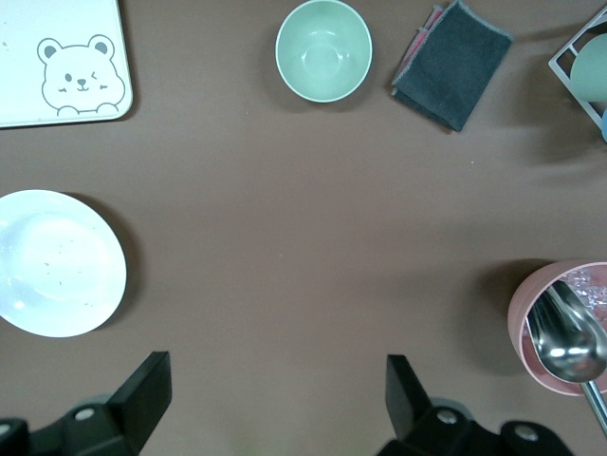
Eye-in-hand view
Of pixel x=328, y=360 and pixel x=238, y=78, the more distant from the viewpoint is pixel x=328, y=360.
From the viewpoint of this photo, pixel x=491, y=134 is 529 mm away.
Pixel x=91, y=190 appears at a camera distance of 543 mm.
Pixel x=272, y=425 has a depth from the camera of 628 mm.
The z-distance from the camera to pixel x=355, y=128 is 526 mm.
